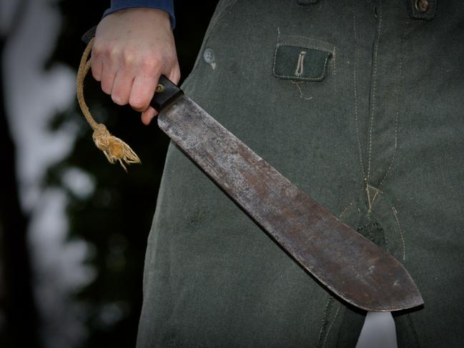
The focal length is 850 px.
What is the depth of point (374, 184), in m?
0.803
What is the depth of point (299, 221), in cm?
76.1
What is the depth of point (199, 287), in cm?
81.2
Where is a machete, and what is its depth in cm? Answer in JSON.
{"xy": [285, 209], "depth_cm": 76.3}
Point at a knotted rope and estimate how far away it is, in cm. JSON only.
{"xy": [100, 130], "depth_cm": 83.3}
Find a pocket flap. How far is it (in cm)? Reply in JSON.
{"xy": [301, 58], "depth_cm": 81.3}
